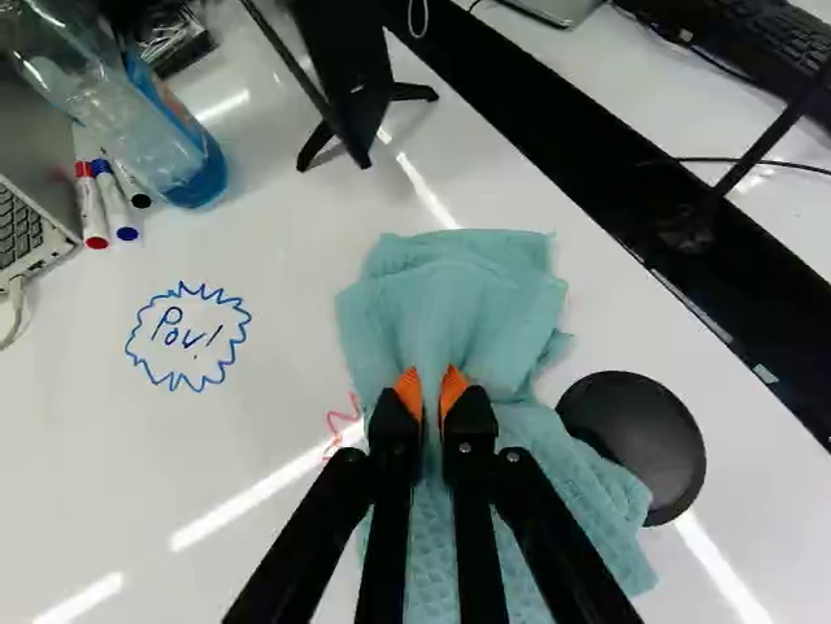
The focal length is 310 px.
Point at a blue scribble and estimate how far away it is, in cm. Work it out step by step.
Pixel: (162, 376)
Opposite edges: (167, 388), (206, 286)
Size in the image = √((206 - 167)² + (388 - 286)²) = 109 px
Physical size ≈ 8.7 cm
Distance = focal length · physical size / size in the image = 310 · 8.7 / 109 = 24.7 cm
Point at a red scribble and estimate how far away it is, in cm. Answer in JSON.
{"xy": [333, 415], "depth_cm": 21.7}
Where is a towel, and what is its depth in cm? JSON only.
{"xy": [469, 299], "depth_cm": 21.1}
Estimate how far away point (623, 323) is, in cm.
21.5
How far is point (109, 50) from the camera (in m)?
0.19
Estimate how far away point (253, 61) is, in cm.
36.5
